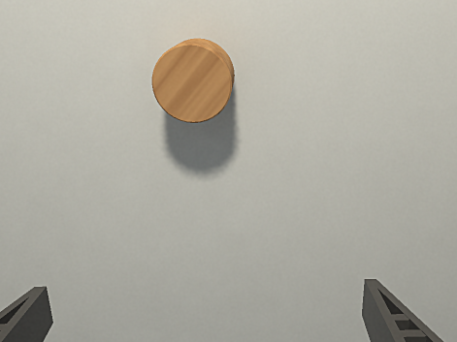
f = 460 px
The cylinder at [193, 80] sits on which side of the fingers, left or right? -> Left, no doubt.
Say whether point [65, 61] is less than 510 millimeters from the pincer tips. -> Yes.
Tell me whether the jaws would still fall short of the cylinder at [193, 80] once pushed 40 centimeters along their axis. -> No.
